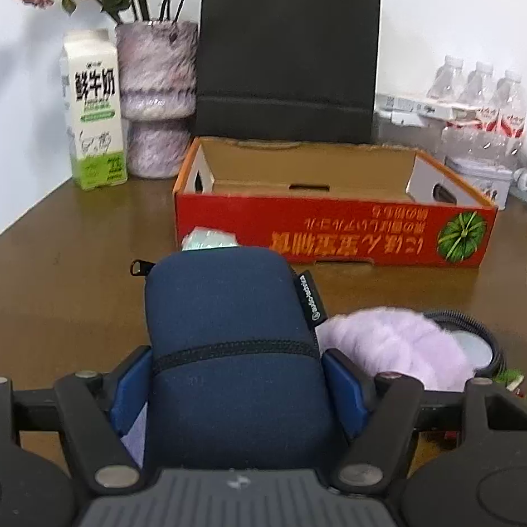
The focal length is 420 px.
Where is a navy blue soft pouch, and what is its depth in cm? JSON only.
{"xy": [237, 391], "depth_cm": 12.7}
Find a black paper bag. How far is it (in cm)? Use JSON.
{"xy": [287, 56], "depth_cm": 52.6}
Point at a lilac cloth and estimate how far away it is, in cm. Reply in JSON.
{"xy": [382, 338], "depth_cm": 21.1}
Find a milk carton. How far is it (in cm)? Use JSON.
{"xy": [89, 61], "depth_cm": 50.0}
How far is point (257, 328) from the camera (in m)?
0.147
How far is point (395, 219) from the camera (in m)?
0.369
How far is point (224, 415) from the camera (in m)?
0.122
